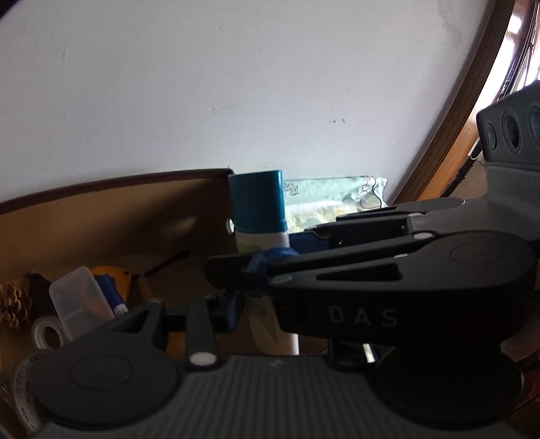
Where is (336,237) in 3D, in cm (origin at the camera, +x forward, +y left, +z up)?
(13.9, -3.4, -0.7)

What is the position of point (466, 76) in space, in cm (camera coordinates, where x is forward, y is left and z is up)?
(46.7, -54.3, 42.9)

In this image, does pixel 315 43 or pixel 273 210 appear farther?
pixel 315 43

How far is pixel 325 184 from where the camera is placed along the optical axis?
1.444 feet

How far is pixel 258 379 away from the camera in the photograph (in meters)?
0.052

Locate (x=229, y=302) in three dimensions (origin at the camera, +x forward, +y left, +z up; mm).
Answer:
(104, 21, -34)

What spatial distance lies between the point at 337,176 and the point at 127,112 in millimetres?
397

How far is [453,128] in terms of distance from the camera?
0.554 metres

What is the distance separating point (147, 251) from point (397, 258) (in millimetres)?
279

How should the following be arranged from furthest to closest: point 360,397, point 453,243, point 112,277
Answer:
point 112,277
point 453,243
point 360,397

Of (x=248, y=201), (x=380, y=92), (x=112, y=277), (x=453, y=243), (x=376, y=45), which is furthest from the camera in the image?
(x=380, y=92)

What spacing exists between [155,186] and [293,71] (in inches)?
8.38

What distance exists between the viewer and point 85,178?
21.8 cm

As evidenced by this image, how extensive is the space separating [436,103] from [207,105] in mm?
576

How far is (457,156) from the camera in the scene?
66.5 cm

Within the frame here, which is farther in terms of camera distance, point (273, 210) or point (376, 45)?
point (376, 45)

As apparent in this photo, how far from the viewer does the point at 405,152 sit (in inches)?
22.87

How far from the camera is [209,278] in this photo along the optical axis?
0.420ft

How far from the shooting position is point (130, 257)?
25.7 centimetres

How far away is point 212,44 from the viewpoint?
0.653 ft

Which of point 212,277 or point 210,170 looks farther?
point 210,170

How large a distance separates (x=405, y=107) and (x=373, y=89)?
137mm

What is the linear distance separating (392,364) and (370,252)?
0.133 feet
